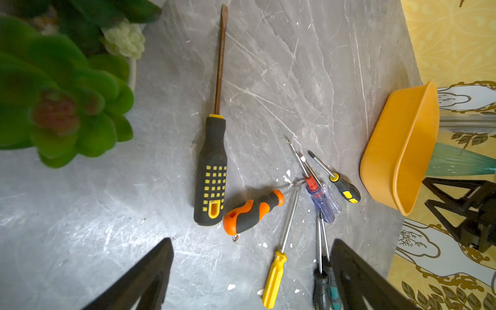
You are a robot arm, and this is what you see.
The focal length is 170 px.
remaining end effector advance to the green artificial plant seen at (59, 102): 0.3 inches
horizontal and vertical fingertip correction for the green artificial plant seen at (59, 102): Left by 3.0 inches, up by 2.9 inches
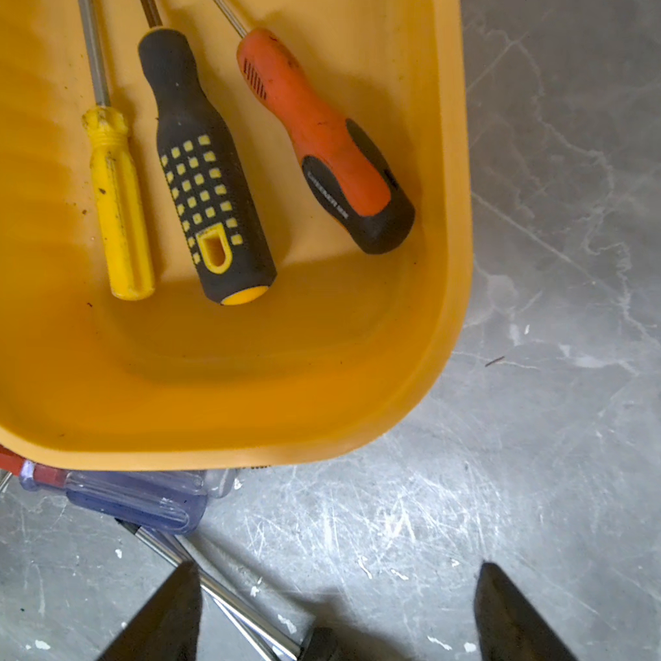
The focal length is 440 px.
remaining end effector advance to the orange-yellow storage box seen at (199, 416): 2.3 inches
